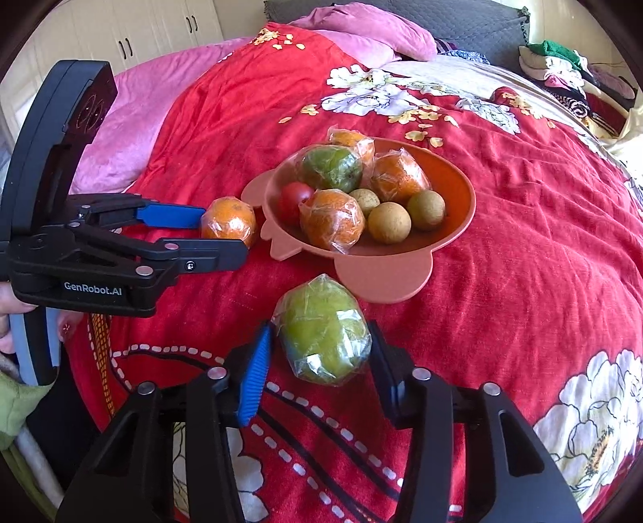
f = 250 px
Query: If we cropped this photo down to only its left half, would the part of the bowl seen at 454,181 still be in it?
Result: no
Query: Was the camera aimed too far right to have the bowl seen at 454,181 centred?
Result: no
